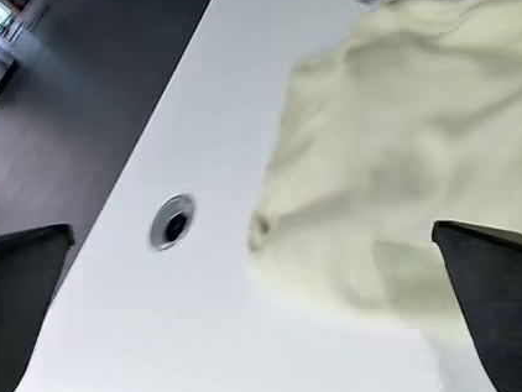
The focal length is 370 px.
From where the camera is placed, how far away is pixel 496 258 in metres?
0.072

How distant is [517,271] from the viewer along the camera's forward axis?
0.214 ft

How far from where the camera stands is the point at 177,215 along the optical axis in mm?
384

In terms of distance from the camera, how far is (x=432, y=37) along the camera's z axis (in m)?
0.276

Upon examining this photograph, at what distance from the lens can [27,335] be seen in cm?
8.4

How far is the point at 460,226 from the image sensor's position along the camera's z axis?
3.57 inches

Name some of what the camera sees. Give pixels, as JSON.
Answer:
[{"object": "cloth", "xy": [479, 112]}]

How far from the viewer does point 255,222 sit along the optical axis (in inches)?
11.86
